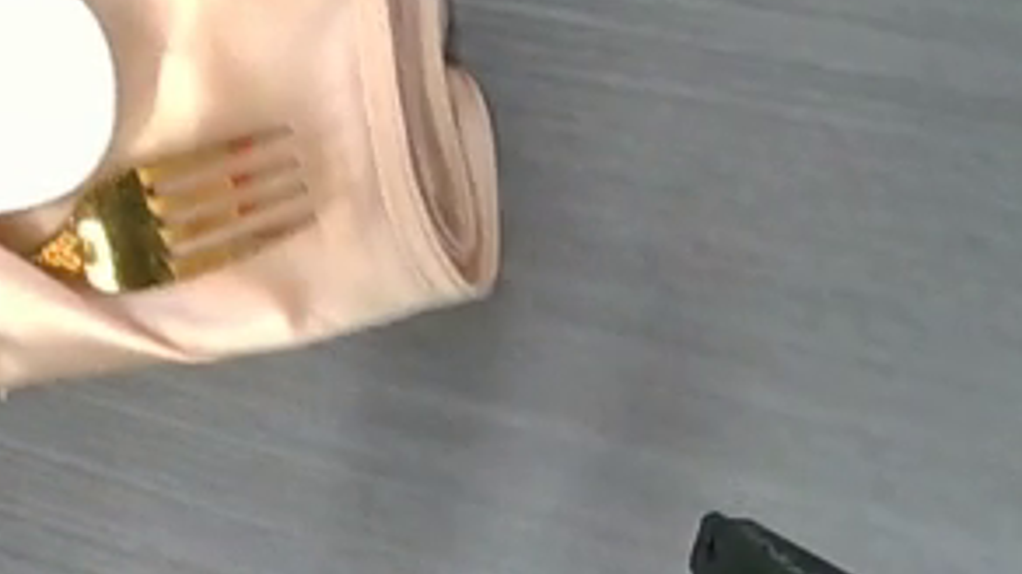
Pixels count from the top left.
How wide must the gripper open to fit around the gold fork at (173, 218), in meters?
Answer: I'd say 0.026 meters.
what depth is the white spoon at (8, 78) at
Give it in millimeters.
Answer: The white spoon at (8, 78) sits about 301 millimeters away.
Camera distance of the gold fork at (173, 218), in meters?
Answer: 0.293 meters or so.
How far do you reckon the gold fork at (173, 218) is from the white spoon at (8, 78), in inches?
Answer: Close to 2.0 inches.
